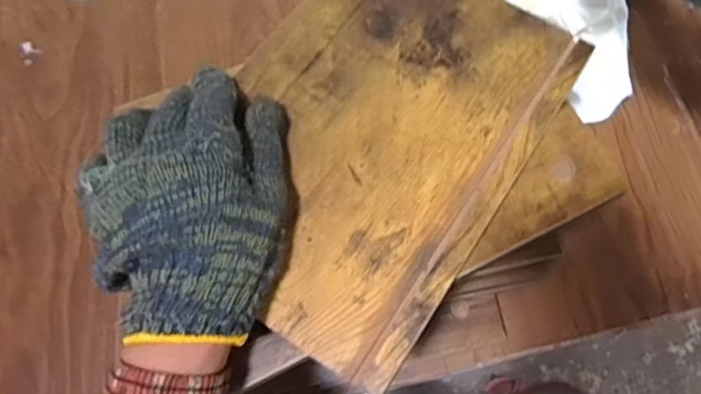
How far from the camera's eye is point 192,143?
10.26 inches

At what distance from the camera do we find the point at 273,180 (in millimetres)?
282

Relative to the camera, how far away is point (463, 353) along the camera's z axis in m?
0.41

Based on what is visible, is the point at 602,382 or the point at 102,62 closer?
the point at 102,62

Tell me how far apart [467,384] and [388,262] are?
103.5cm

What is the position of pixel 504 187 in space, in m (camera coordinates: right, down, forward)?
(0.088, -0.005, 0.291)

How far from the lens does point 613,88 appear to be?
45.1 cm

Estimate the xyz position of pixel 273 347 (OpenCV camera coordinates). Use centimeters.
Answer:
(-3.8, 7.8, 28.8)

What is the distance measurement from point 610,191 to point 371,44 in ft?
0.57

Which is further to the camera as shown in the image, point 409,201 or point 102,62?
point 102,62

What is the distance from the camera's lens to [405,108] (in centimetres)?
31.4

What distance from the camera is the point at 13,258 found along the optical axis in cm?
49.5

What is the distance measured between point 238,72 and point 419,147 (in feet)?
0.41

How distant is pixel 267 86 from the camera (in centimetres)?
33.2

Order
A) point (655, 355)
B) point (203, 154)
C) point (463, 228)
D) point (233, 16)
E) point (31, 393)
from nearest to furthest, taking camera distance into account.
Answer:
point (203, 154) → point (463, 228) → point (31, 393) → point (233, 16) → point (655, 355)

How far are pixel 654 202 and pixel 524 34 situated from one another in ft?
0.73

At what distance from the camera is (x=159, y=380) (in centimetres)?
24.1

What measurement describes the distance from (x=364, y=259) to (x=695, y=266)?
1.030 ft

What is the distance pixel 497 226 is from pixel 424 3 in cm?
15.8

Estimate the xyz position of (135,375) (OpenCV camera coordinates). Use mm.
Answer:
(-89, 75, 245)

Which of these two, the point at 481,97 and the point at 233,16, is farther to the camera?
the point at 233,16

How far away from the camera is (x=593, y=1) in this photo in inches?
16.60

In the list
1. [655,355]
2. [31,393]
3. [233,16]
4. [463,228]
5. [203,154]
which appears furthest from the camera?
[655,355]
